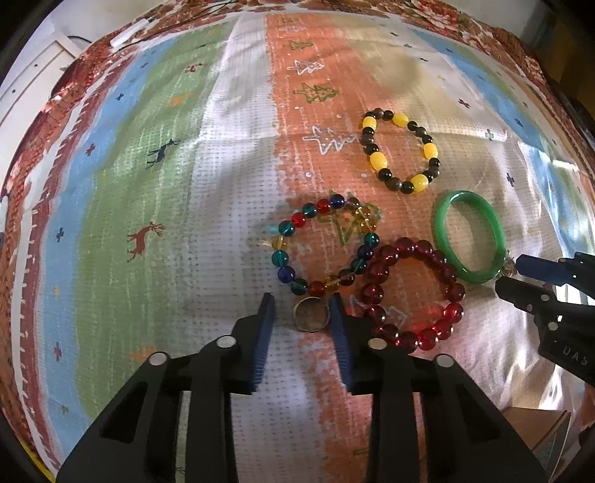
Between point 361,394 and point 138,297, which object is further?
point 138,297

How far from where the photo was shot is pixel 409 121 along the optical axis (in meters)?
0.16

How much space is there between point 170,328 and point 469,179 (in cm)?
24.7

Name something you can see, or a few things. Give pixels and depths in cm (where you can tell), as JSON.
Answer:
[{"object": "green bangle", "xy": [467, 236]}, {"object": "red bead bracelet", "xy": [411, 290]}, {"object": "silver ring", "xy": [311, 315]}, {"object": "yellow-and-dark bead bracelet", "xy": [400, 150]}, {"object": "multicolour bead bracelet", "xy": [322, 246]}, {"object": "striped cloth", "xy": [167, 185], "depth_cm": 14.4}]

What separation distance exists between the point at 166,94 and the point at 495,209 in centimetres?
35.7

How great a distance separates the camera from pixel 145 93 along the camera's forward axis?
194 mm

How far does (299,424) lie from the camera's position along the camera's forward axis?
0.10 metres

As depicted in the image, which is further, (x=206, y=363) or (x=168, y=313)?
(x=168, y=313)

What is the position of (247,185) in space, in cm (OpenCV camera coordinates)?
(-3.5, -3.9, 14.4)

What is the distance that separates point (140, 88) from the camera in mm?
202

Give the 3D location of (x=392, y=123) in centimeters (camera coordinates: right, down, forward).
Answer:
(8.0, -10.8, 16.9)

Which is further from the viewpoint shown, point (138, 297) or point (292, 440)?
point (138, 297)

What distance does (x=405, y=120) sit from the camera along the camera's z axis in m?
0.16

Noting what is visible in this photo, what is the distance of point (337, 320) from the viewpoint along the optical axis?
9.9 cm

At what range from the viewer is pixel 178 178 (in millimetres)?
146

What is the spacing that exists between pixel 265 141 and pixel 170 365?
156 millimetres

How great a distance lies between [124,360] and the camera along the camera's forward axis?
101mm

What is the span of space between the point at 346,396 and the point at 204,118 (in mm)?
235
